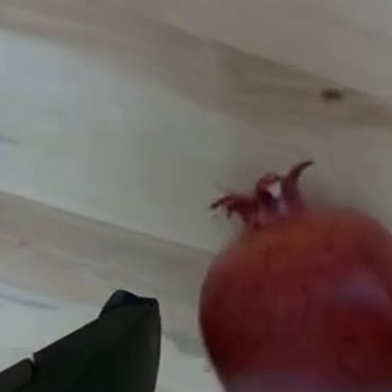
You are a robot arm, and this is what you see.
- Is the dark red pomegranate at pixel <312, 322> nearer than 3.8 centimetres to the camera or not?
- No
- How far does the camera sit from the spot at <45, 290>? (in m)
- The spot at <45, 290> has a depth from the camera of 0.141 metres.
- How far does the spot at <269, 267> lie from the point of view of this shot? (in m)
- The depth of the spot at <269, 267> is 0.097 metres.
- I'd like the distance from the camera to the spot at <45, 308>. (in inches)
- The depth of the spot at <45, 308> is 5.6 inches.
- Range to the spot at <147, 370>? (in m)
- From the viewpoint of this photo, the spot at <147, 370> is 0.097 metres away.
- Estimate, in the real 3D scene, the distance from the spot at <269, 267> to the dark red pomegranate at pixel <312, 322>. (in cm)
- The dark red pomegranate at pixel <312, 322> lies at a distance from the spot at <269, 267> of about 1.3 centimetres.
